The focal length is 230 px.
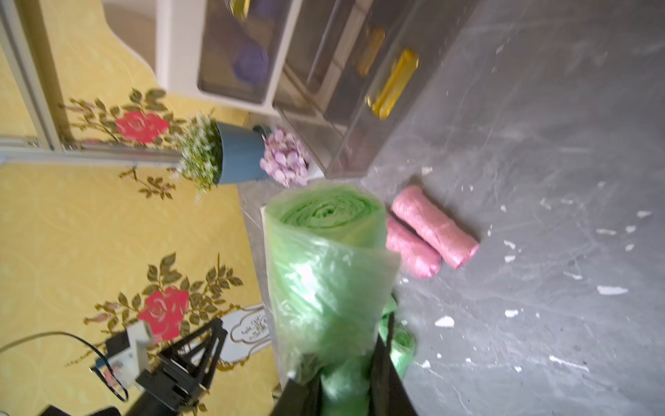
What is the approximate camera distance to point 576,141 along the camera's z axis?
20.2 cm

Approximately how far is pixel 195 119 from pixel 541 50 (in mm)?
546

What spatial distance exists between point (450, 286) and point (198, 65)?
33.5 cm

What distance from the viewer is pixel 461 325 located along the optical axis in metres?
0.281

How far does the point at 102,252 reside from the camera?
58.0 centimetres

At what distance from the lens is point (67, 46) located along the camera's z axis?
43.5 cm

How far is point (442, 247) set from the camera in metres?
0.256

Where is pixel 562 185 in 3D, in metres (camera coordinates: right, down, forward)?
(0.200, -0.020, 0.210)

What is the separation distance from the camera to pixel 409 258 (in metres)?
0.289

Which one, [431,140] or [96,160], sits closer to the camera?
[431,140]

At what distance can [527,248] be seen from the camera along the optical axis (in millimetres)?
231

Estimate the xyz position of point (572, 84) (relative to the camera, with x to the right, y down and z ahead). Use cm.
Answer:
(20.1, -10.1, 20.2)

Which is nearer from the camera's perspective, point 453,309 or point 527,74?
point 527,74

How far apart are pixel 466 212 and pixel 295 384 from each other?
0.856 feet

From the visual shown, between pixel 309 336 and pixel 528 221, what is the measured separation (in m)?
0.250

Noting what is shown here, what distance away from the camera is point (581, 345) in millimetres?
207

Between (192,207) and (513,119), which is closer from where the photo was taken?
(513,119)

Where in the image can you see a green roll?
(324, 269)
